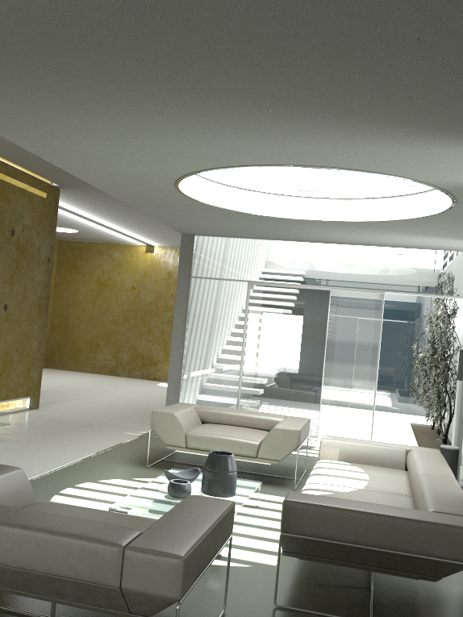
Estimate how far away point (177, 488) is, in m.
5.152
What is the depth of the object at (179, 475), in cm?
560.4
